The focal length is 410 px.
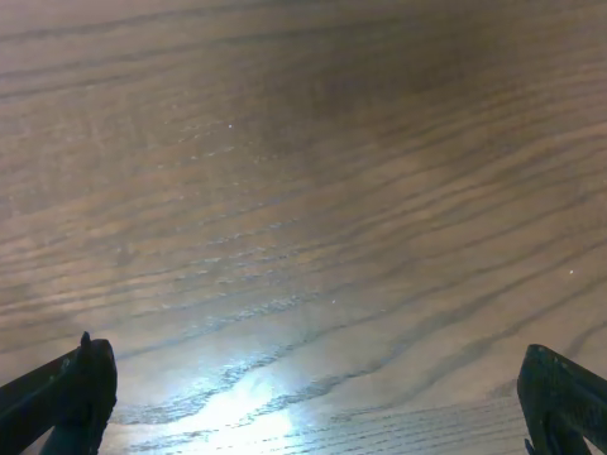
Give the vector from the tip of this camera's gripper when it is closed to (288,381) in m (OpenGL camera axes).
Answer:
(-0.010, -0.044, -0.114)

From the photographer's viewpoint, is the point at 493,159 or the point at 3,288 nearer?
the point at 493,159

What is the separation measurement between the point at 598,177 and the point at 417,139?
8.8 cm

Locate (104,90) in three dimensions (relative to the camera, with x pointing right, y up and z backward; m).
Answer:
(-0.103, 0.071, -0.213)

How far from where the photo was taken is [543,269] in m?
0.195

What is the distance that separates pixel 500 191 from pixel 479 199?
0.41 inches

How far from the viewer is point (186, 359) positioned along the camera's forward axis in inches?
8.41

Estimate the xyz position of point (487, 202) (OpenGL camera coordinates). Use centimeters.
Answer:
(9.0, 1.2, -19.7)

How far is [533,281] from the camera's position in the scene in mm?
196

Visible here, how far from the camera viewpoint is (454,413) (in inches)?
7.92

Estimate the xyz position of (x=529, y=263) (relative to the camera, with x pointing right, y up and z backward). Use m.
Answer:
(0.110, -0.018, -0.196)

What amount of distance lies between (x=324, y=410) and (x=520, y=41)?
0.206 meters

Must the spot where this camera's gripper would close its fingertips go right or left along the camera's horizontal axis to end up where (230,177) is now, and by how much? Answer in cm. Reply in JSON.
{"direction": "left", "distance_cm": 3.9}

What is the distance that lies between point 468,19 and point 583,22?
0.054 meters

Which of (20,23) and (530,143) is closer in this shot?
(530,143)

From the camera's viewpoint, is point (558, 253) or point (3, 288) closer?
point (558, 253)

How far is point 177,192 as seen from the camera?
0.211 meters

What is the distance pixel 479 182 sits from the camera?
0.197 metres

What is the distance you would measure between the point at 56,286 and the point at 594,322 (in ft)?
0.898

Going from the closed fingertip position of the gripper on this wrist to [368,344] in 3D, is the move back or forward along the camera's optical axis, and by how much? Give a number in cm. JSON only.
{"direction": "forward", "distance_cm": 10.9}

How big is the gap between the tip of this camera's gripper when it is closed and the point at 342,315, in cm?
11.2

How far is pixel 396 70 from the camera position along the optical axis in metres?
0.199

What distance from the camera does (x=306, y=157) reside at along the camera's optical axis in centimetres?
20.5

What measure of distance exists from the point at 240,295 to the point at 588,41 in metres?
0.210

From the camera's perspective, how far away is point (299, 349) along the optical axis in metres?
0.208
